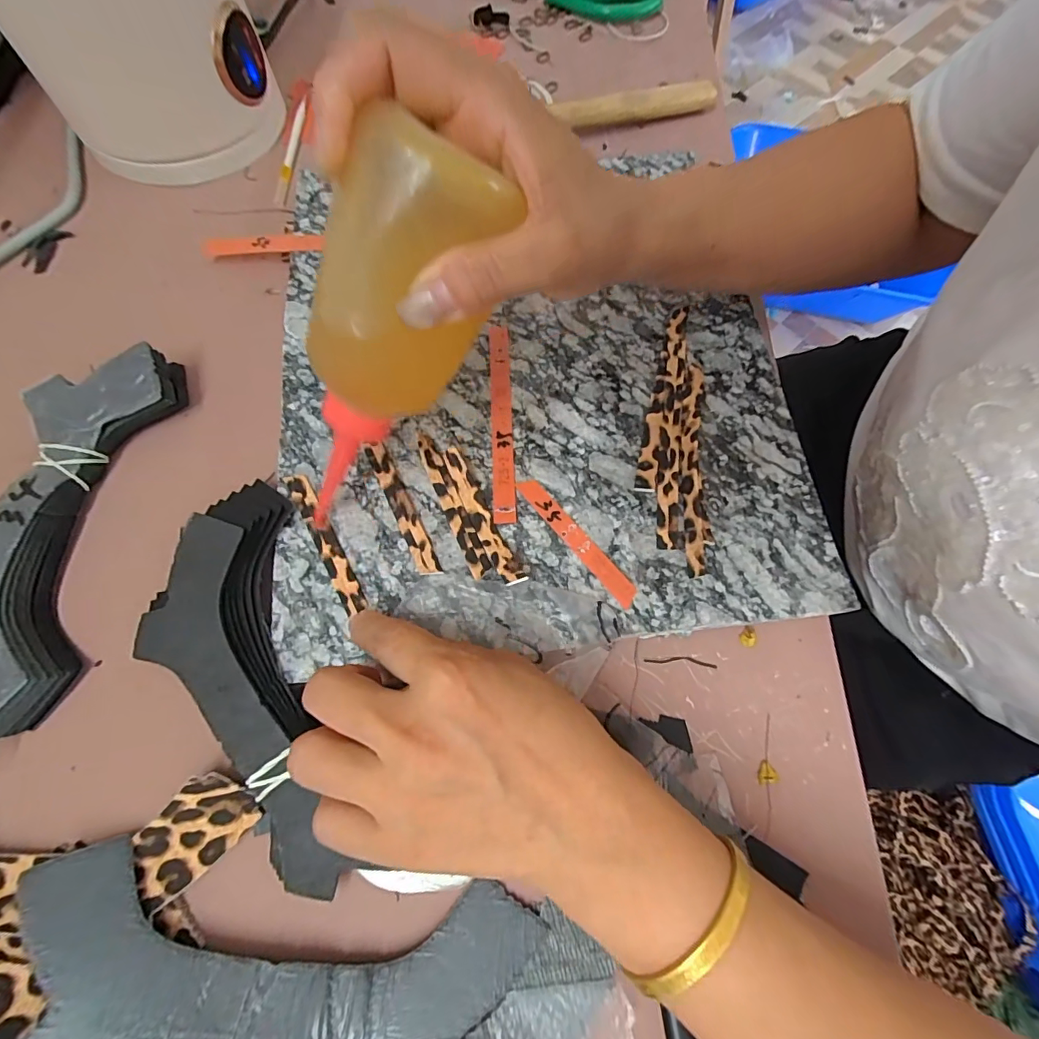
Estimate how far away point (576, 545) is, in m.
0.246
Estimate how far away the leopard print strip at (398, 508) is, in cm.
25.1
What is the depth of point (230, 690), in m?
0.210
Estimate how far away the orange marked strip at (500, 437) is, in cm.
27.3
